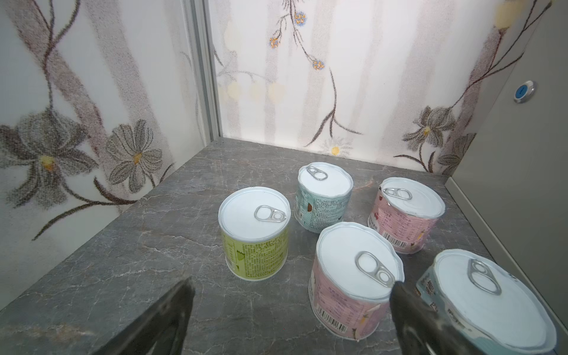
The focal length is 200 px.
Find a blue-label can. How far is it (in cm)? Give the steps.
Location: (324, 181)
Edges: (313, 231), (329, 163)
Apparent size = sqrt((329 - 313)^2 + (231 - 163)^2) = 70 px
True size: about 9.4 cm
Distance from the camera = focal length * true size / apparent size = 200 * 9.4 / 70 = 26.9 cm
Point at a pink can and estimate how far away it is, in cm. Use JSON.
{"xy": [409, 207], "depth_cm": 23.5}
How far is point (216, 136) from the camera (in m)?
0.52
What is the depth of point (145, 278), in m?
0.21
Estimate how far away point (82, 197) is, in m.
0.27
